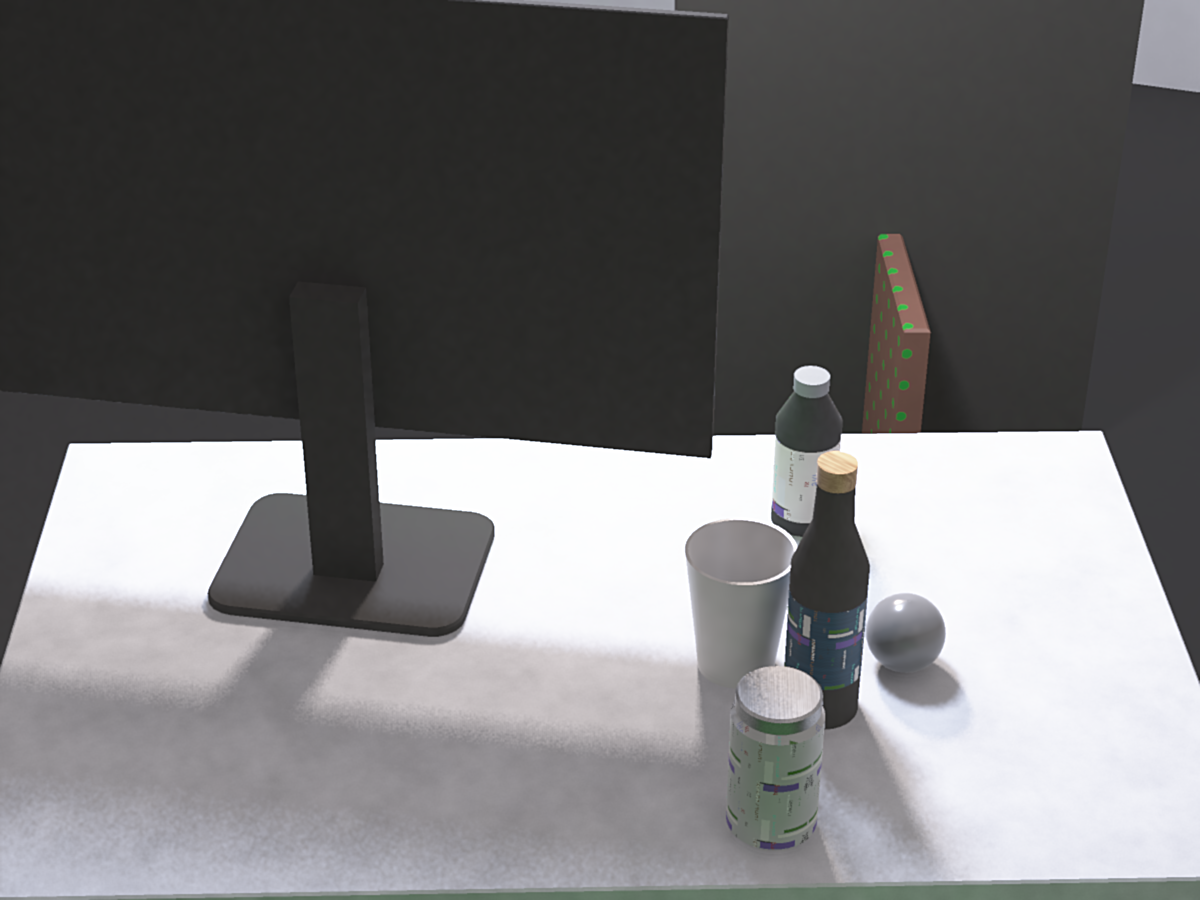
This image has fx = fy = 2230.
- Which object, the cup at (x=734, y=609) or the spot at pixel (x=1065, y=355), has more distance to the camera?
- The spot at pixel (x=1065, y=355).
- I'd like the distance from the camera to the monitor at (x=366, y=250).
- Approx. 173 centimetres.
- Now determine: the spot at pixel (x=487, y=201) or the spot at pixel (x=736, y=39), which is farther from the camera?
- The spot at pixel (x=736, y=39).
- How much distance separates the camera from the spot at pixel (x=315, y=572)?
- Approx. 188 centimetres.
